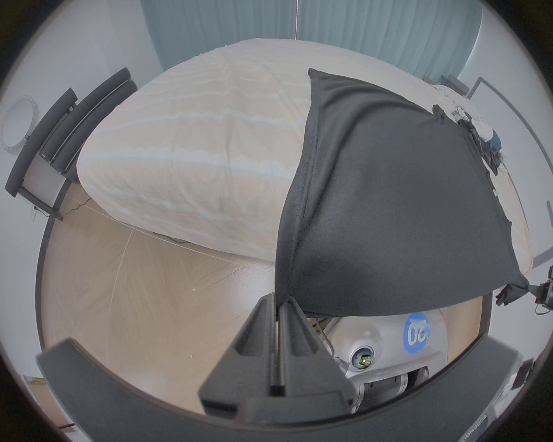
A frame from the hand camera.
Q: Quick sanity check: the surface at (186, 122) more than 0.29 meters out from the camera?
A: No.
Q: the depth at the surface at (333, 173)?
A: About 14 centimeters.
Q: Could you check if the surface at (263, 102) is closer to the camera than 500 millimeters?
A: Yes.
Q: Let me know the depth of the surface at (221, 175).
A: About 15 centimeters.
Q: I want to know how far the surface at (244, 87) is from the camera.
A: About 21 centimeters.
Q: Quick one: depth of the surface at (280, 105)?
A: About 18 centimeters.
